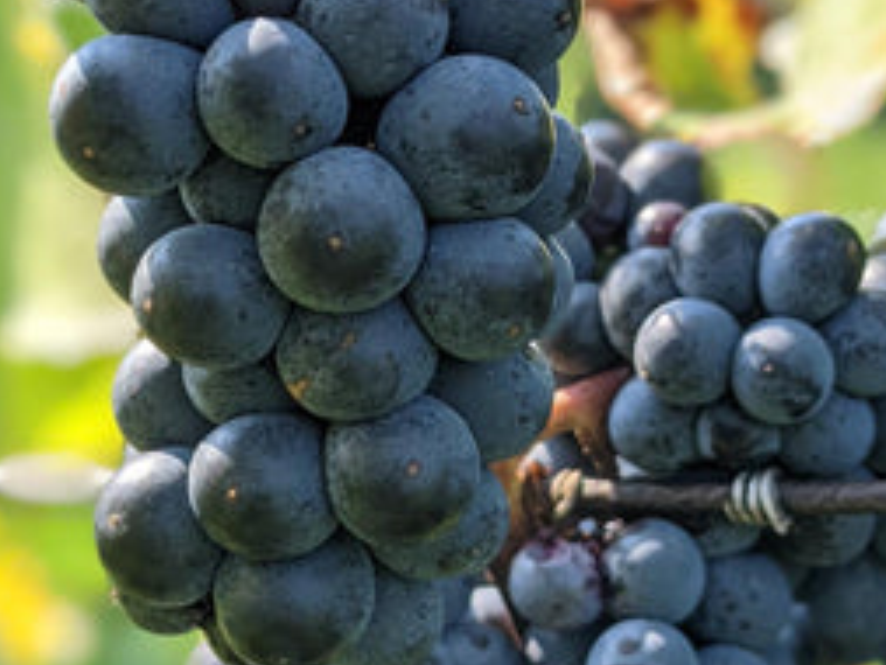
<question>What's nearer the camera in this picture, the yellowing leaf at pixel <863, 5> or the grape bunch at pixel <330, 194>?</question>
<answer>the grape bunch</answer>
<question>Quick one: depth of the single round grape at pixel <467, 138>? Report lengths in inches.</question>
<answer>9.9 inches</answer>
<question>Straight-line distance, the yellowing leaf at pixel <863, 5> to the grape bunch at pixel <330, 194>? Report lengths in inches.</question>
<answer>7.8 inches</answer>
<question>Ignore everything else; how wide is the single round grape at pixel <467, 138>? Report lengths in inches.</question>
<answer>0.6 inches</answer>
